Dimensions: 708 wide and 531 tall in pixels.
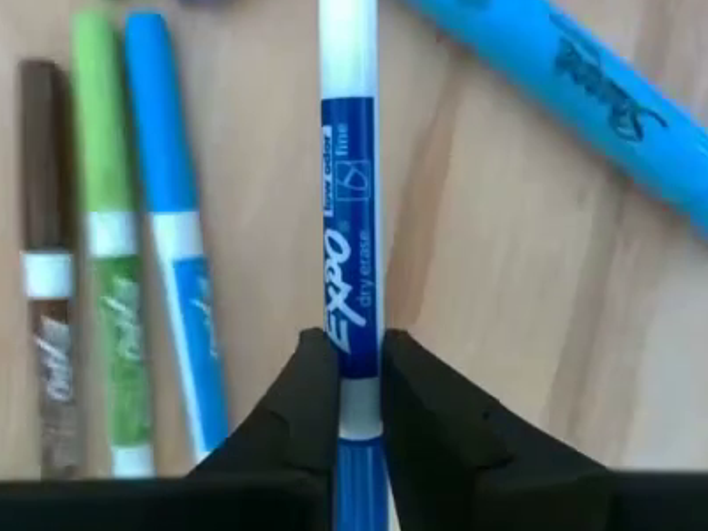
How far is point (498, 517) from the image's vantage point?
0.05 metres

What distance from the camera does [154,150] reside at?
0.450 feet

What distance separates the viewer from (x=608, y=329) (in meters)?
0.16

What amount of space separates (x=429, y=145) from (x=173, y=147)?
65 mm

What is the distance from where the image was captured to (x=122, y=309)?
14.2 centimetres

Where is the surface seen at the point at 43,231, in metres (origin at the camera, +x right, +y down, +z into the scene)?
(-0.080, -0.009, 0.140)

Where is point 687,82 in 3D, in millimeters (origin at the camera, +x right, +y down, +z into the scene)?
(83, -46, 150)

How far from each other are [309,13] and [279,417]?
11.0cm

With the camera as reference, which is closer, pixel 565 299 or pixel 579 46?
pixel 579 46

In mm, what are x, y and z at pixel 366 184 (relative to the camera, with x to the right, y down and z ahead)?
(2, -14, 95)

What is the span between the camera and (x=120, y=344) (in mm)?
144

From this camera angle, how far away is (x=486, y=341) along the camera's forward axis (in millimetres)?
157

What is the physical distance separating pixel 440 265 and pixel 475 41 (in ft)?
0.18

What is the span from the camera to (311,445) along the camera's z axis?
0.210 feet

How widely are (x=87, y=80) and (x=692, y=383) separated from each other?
0.578 ft

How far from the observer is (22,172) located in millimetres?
139

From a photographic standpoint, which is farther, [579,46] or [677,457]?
[677,457]

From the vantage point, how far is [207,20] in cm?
14.3

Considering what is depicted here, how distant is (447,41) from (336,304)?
0.09m

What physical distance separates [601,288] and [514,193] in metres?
0.03
